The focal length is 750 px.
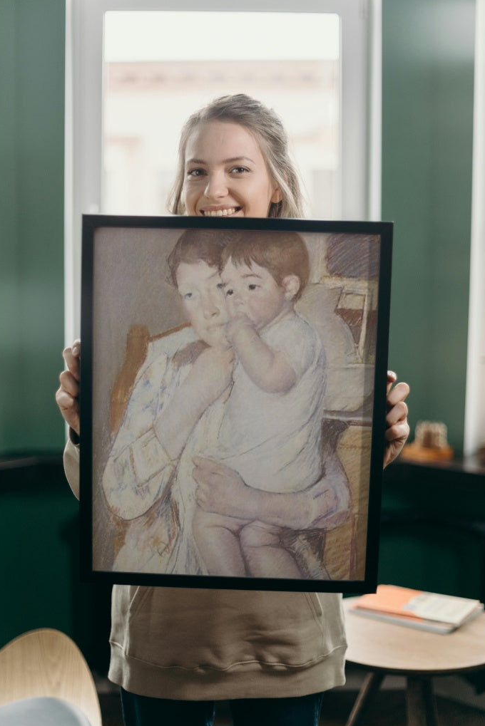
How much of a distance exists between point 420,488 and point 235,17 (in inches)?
70.0

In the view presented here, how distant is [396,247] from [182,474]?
1.84 meters

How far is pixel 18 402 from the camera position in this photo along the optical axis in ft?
8.61

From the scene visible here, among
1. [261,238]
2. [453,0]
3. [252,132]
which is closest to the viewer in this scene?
[261,238]

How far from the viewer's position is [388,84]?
102 inches

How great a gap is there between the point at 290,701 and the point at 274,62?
2.23 m

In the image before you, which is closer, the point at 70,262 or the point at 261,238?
the point at 261,238

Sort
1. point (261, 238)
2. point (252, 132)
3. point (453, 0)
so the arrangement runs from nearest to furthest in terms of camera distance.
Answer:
point (261, 238)
point (252, 132)
point (453, 0)

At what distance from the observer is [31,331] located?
102 inches

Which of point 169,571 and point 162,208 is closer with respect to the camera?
point 169,571

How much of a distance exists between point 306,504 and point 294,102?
204 cm

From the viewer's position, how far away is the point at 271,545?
98 centimetres

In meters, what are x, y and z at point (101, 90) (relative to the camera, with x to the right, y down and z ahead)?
(-0.50, -0.96, 2.63)

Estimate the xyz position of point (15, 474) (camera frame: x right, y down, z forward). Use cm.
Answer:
(-75, 37, 245)

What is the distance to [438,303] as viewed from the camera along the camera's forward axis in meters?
2.67

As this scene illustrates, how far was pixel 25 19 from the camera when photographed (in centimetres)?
254

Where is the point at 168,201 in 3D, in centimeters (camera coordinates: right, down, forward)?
(-13, -29, 132)

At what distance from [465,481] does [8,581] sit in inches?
61.2

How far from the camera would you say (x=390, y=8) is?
2.57 meters

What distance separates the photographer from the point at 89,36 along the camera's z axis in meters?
2.61

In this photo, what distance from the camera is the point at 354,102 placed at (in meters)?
2.66

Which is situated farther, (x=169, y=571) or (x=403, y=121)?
(x=403, y=121)

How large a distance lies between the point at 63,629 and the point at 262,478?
1.92m
